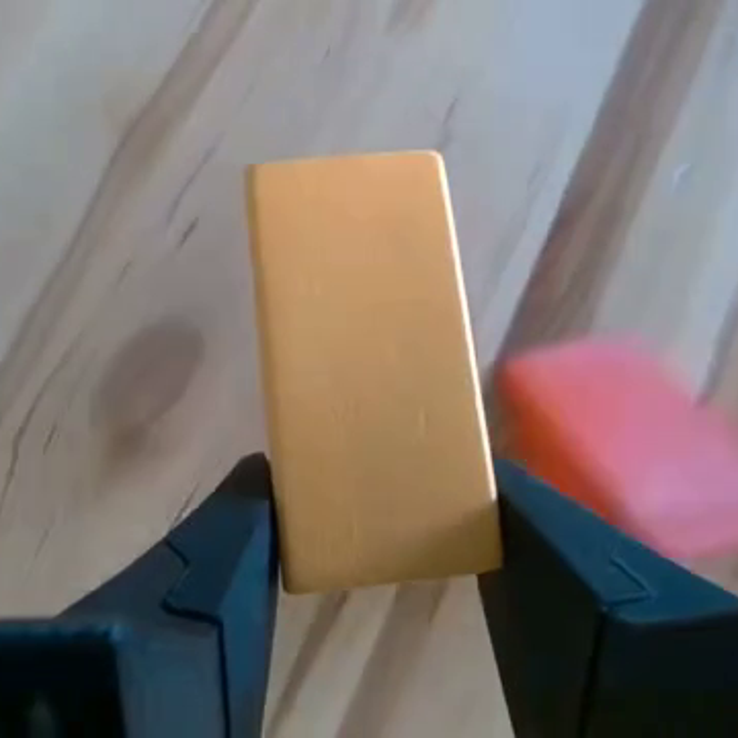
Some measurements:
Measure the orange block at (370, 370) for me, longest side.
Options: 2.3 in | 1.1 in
2.3 in
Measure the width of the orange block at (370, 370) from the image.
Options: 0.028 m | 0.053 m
0.028 m
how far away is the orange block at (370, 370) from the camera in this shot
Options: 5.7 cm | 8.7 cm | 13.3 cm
8.7 cm
